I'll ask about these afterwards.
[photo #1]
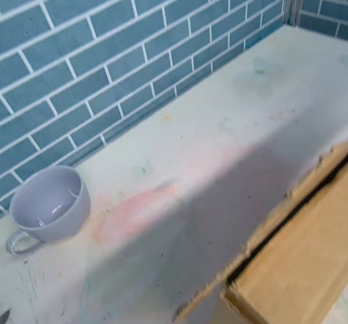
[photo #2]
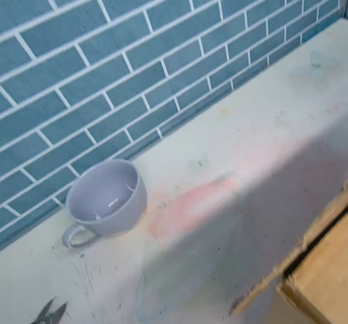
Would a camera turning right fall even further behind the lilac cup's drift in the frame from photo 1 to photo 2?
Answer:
no
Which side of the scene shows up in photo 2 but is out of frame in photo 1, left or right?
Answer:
left
